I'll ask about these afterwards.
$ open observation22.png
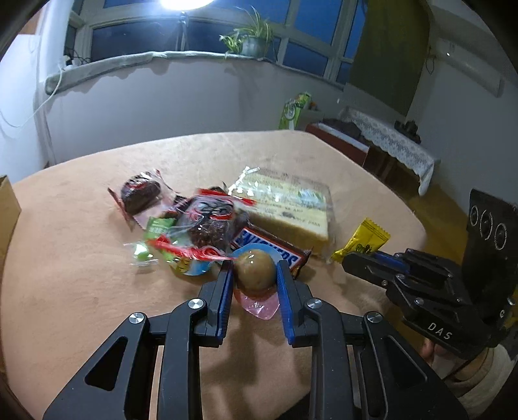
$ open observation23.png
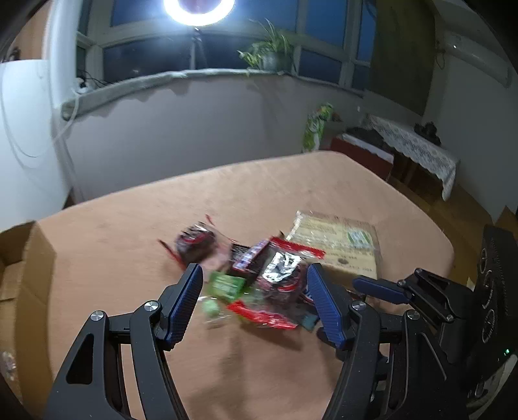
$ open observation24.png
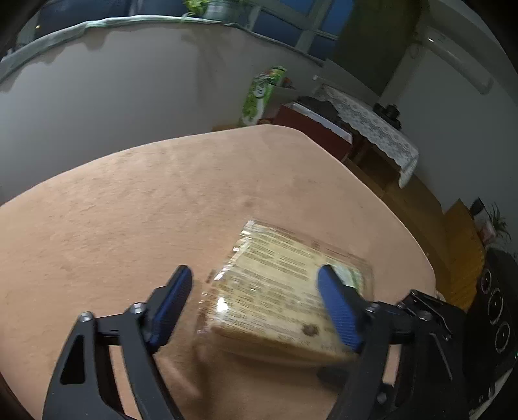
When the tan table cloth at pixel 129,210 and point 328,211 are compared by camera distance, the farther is point 328,211.
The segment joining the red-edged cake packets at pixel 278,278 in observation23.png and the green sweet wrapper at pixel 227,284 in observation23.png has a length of 53 mm.
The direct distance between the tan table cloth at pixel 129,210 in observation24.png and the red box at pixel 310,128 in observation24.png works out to 701 mm.
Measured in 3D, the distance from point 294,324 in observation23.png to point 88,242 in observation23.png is 281 mm.
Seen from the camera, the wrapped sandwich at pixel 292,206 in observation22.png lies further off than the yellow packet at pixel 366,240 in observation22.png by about 59 mm.
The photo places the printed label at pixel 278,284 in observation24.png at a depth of 111 mm.
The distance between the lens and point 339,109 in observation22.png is 1101 mm.
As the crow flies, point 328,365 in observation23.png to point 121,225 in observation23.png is 306 mm.
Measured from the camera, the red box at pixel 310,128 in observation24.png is 682 mm away.
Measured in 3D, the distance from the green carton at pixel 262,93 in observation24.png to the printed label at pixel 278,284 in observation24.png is 804 mm.
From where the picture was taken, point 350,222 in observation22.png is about 252 mm away.
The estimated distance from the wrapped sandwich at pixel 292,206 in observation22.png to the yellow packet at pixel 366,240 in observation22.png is 83 mm.
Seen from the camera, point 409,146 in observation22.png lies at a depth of 848 mm.
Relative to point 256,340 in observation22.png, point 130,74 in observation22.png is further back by 327 mm.
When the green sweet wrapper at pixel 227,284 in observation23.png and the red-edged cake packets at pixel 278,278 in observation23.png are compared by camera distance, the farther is the green sweet wrapper.
